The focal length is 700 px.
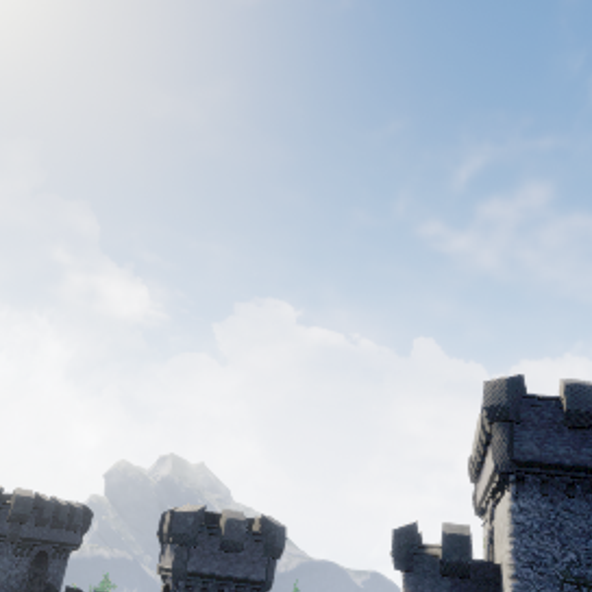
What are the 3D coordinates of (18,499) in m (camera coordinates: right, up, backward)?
(-20.17, -14.30, -53.61)

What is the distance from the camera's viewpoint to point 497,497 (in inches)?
1368

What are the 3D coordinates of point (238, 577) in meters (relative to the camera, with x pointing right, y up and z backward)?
(-3.30, -16.01, -43.28)

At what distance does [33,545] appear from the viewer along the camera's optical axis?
56083 mm

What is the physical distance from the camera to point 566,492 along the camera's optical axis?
30023 mm

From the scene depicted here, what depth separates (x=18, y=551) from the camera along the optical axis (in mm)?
54774

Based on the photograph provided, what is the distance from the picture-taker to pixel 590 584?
28.9 m

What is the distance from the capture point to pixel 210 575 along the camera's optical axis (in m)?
42.9

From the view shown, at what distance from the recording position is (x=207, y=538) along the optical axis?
43.4 m

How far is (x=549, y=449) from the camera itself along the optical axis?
30.4m

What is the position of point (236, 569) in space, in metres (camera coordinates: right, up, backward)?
(-3.45, -15.59, -43.45)

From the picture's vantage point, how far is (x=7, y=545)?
53.6 metres
